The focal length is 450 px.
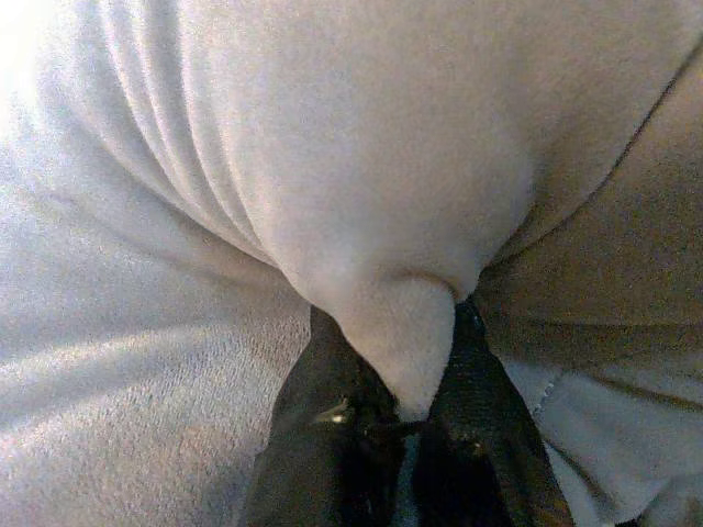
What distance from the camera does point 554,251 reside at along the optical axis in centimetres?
7.2

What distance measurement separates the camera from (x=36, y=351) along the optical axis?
0.317 ft

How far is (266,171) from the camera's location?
0.060 m

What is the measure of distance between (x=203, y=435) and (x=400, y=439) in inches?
1.74

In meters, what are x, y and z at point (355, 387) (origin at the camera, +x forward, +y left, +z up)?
(0.060, -0.001, -0.017)

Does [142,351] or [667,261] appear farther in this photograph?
[142,351]

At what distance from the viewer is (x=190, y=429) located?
0.087 metres

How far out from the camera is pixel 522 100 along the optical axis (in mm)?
55

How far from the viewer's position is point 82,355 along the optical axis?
95 millimetres

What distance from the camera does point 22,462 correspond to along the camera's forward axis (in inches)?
3.32

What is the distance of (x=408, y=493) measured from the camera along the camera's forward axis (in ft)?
0.213

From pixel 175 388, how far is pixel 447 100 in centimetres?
7.7

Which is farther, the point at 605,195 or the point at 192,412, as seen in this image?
the point at 192,412

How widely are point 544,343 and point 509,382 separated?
0.037 m

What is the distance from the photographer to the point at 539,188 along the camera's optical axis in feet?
0.200

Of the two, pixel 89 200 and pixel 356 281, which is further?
pixel 89 200

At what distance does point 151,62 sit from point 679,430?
4.74 inches

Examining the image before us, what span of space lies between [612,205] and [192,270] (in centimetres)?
8.3

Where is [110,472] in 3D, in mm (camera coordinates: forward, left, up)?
(83, 45, -39)

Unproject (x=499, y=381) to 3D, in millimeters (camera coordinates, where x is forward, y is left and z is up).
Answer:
(63, -21, -17)
